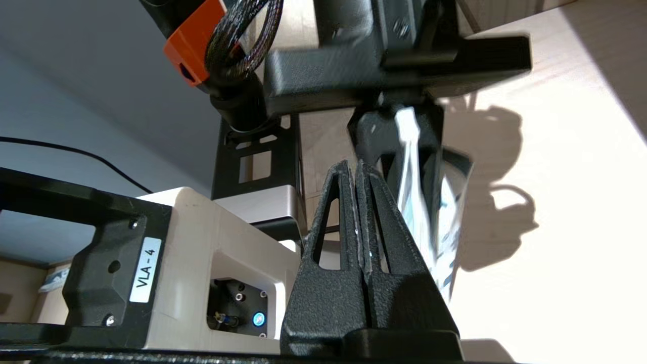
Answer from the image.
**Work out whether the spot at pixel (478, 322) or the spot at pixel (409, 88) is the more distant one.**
the spot at pixel (478, 322)

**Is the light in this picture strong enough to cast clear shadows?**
Yes, there are distinct dark shadows on the pale surface at the right.

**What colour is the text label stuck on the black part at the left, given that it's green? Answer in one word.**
White

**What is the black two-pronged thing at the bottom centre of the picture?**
It's a pair of gripper fingers, most likely belonging to the device holding the camera.

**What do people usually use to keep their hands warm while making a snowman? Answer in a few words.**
Gloves or mittens

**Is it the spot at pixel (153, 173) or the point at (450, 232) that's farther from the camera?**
the spot at pixel (153, 173)

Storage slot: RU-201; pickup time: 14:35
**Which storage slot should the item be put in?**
RU-201

